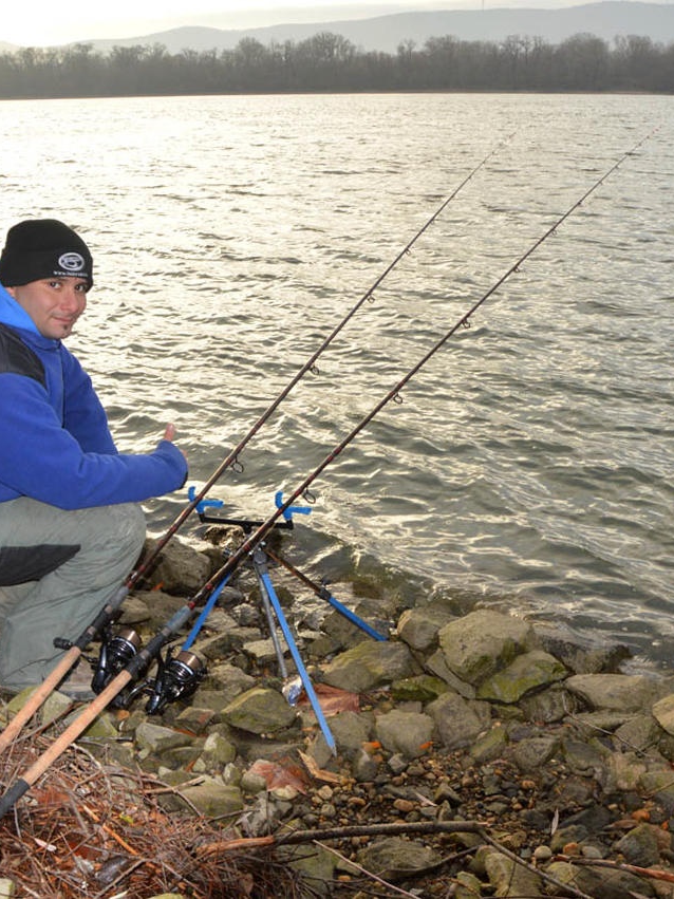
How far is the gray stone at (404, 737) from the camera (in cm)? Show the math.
Edges: (374, 733), (434, 733)
Real size ~ 29.1 cm
Apparent size = 434 - 374 = 60 px
Focal length ~ 960 px
Depth = focal length * real size / apparent size = 960 * 29.1 / 60 = 465.6 cm
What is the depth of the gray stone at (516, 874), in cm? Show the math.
Edges: (487, 879), (540, 879)
Real size ~ 19.4 cm
Apparent size = 540 - 487 = 53 px
Depth = focal length * real size / apparent size = 960 * 19.4 / 53 = 351.4 cm
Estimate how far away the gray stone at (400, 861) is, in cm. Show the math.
Edges: (360, 864), (433, 849)
Real size ~ 28.2 cm
Apparent size = sqrt((433 - 360)**2 + (864 - 849)**2) = 75 px
Depth = focal length * real size / apparent size = 960 * 28.2 / 75 = 361.0 cm
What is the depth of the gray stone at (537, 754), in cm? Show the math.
Edges: (511, 749), (557, 749)
Real size ~ 21.9 cm
Apparent size = 557 - 511 = 46 px
Depth = focal length * real size / apparent size = 960 * 21.9 / 46 = 457.0 cm
